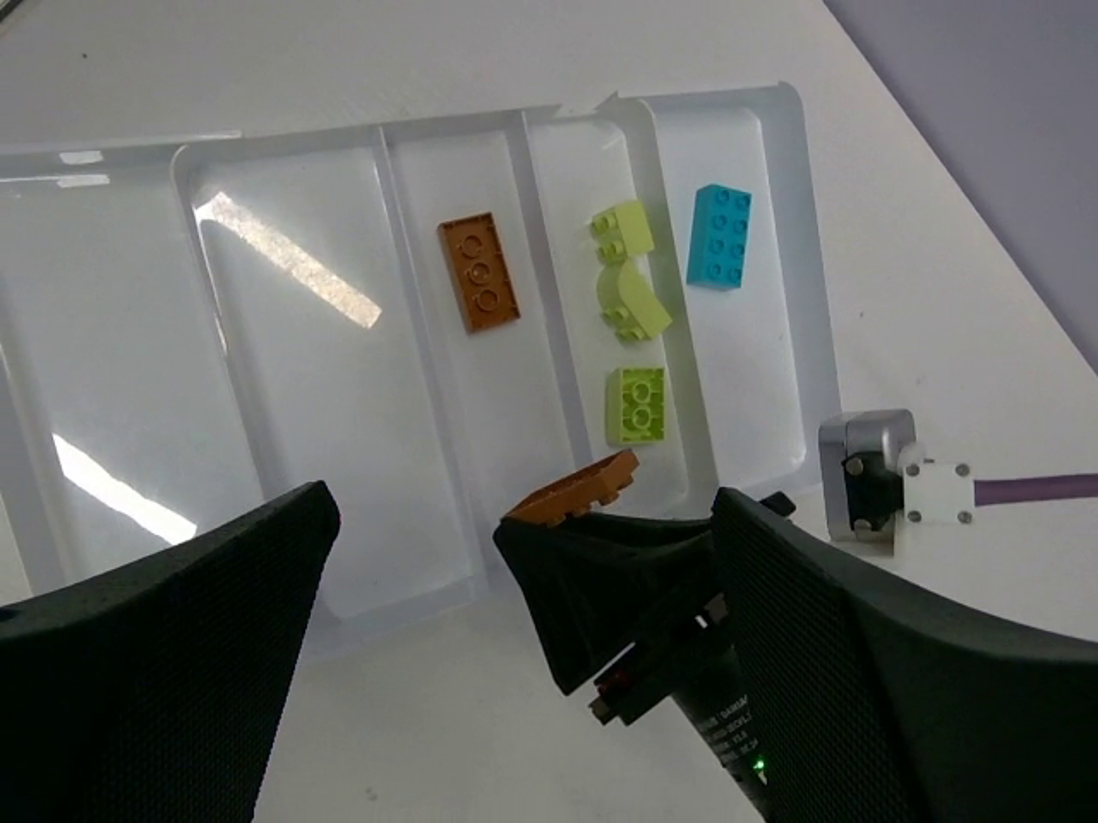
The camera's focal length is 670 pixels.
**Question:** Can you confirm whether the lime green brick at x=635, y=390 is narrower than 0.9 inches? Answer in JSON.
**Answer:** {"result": false}

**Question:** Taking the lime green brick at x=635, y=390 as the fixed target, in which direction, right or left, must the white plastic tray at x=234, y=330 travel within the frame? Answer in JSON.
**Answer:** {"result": "right"}

